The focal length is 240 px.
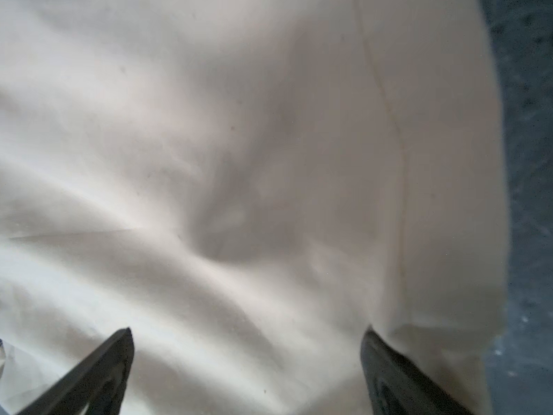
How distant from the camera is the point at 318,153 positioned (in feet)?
0.30

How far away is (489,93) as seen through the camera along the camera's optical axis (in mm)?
76

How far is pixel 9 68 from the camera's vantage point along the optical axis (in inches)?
3.54

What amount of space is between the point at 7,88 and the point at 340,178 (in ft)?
0.49

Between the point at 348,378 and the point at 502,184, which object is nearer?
the point at 502,184

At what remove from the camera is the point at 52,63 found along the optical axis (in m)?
0.09

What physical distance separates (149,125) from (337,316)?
109 mm

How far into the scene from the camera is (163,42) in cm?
8.7

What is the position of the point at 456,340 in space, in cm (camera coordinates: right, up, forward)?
(6.3, -4.4, 9.1)

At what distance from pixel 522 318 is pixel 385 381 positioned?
0.05 m

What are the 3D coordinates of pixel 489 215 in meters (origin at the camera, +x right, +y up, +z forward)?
(0.066, -0.002, 0.083)

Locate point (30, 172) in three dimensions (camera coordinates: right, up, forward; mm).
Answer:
(-119, 16, 100)

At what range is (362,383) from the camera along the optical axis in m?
0.11

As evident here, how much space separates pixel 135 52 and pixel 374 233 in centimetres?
11.2

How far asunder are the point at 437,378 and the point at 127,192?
14.1 centimetres

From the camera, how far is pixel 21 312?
0.480 ft

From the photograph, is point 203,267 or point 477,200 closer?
point 477,200

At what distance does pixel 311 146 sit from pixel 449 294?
2.72 inches

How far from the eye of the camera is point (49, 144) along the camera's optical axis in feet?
0.31

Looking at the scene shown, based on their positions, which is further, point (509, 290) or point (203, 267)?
point (203, 267)

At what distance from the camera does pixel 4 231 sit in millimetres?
111
